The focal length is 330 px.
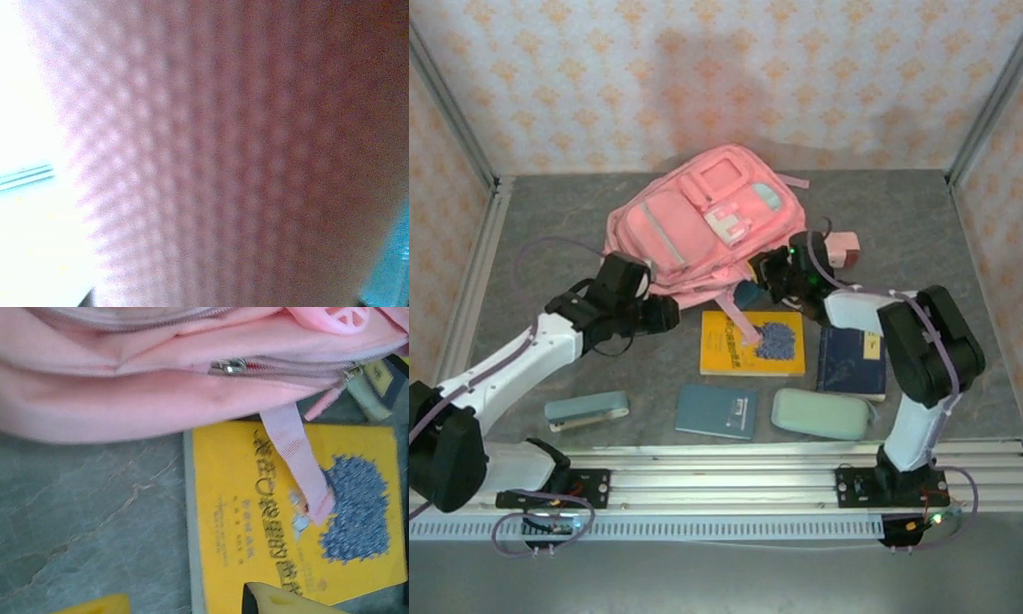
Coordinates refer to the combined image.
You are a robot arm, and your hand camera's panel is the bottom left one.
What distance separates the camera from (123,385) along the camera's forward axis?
150mm

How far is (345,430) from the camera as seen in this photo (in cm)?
29.2

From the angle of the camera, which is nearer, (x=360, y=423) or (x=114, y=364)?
(x=114, y=364)

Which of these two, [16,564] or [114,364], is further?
[16,564]

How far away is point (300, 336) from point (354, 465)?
167 millimetres

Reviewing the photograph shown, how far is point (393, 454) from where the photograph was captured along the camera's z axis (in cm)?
31.8

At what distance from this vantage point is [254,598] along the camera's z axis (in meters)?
0.074

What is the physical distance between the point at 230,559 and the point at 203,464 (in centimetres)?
6.7

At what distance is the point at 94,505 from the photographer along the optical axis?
19.7 centimetres

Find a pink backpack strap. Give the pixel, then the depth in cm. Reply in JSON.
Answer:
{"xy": [299, 469], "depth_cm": 24.4}

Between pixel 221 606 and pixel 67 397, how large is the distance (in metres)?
0.158

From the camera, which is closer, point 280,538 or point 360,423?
point 280,538

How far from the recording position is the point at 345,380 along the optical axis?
18.6 centimetres

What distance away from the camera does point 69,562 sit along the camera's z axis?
18.7cm

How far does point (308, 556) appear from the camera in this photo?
0.837 feet

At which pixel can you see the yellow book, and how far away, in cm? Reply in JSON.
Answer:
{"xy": [253, 528], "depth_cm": 23.4}

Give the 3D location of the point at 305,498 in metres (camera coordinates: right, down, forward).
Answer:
(0.078, 0.030, 0.260)

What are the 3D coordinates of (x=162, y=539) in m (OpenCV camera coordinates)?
(-0.028, 0.052, 0.216)
